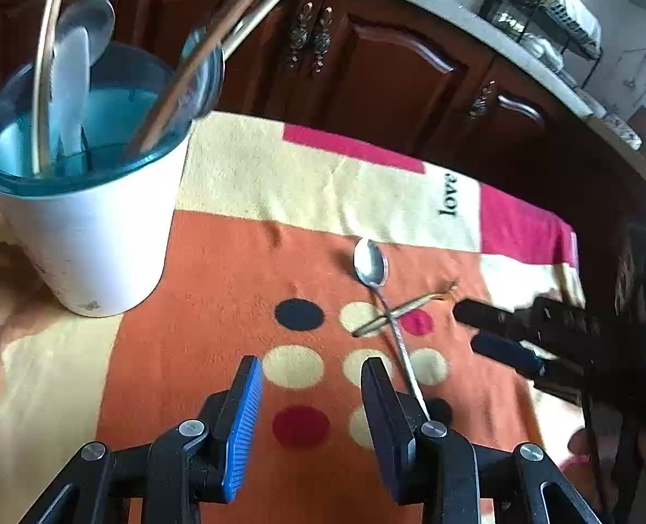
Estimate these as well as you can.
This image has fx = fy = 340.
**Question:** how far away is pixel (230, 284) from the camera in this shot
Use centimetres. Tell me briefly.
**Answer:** Relative to the camera, pixel (230, 284) sits at a depth of 23.3 centimetres.

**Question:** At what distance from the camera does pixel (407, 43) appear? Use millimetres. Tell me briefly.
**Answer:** Pixel (407, 43) sits 579 millimetres from the camera.

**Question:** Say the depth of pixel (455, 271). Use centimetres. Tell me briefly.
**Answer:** From the lens, pixel (455, 271) is about 33.6 centimetres away.

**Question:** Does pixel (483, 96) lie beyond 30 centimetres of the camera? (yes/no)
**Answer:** Yes

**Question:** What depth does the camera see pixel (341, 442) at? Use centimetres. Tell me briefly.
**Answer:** Pixel (341, 442) is at a depth of 18.3 centimetres.

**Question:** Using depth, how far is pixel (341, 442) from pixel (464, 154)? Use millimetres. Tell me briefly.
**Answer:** A string stretched from pixel (341, 442) to pixel (464, 154) would measure 822 millimetres.

